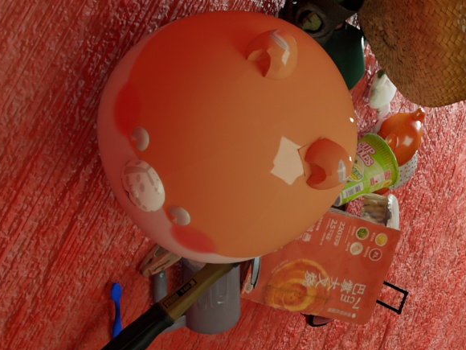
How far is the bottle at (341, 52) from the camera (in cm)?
107.9
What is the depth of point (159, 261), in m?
0.931
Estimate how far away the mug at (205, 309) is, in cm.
100.5
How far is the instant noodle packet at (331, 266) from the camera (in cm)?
111.1
